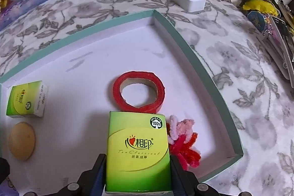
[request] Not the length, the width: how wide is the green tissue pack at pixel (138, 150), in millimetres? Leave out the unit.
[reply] 44
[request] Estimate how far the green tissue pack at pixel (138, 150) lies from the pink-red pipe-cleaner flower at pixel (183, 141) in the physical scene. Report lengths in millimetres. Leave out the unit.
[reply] 55
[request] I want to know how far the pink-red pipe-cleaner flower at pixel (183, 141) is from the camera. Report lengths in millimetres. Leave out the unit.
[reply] 139
